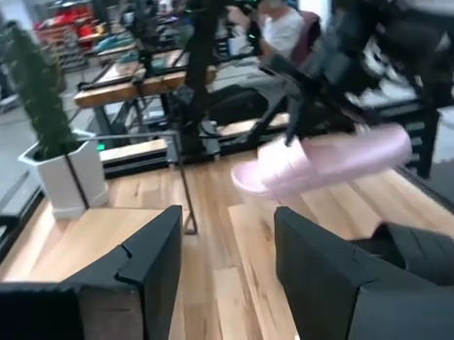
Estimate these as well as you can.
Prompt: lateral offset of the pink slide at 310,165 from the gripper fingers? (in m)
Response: 0.125 metres to the right

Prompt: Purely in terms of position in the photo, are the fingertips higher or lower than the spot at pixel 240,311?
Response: higher

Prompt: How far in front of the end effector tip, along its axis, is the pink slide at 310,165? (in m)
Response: 0.289 metres

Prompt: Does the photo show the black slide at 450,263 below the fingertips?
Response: yes

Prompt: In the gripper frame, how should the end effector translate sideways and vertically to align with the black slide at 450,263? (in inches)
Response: 9.7 inches to the right and 5.9 inches down

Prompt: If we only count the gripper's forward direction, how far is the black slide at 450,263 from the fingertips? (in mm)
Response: 176 millimetres

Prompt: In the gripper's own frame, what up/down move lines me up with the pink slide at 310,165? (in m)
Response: 0.081 metres down

